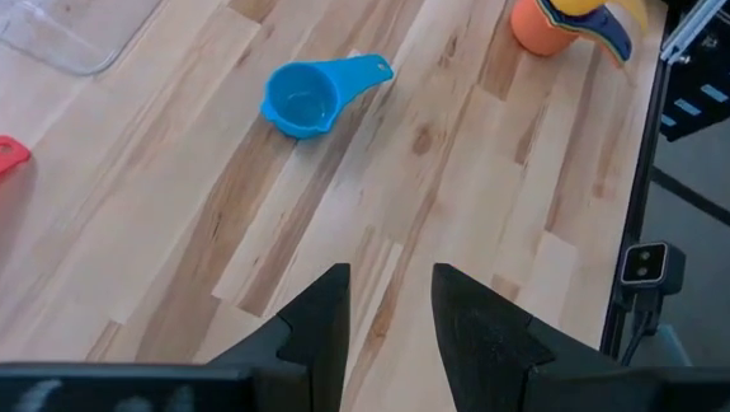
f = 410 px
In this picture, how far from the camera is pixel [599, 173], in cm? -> 47.8 centimetres
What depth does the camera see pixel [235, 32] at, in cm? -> 40.0 centimetres
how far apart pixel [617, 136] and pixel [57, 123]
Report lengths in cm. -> 58.6 centimetres
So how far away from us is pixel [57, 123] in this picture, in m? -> 0.333 metres
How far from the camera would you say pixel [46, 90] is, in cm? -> 33.7 centimetres
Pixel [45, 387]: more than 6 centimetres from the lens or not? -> no
